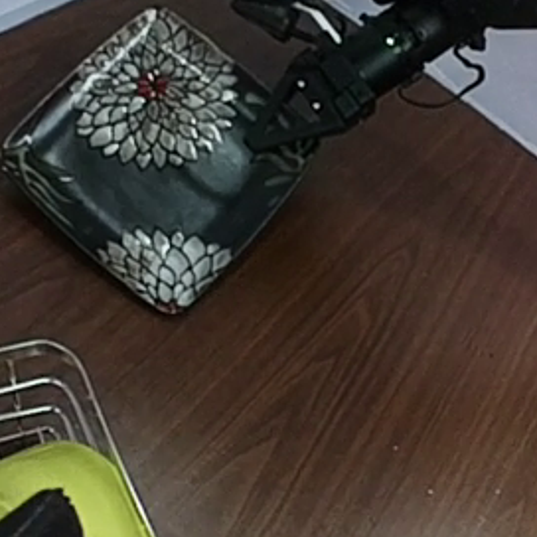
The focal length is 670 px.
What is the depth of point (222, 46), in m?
0.670
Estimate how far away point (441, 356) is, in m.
0.530
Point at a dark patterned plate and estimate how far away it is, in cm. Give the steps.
Pixel: (133, 156)
Opposite edges: (72, 75), (251, 239)
Apparent span = √((251 − 72)² + (239 − 75)²) = 243 px
Physical span ≈ 18.6 cm
Depth = focal length × physical span ÷ apparent span = 670 × 18.6 ÷ 243 = 51.3 cm
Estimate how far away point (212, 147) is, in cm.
50.0
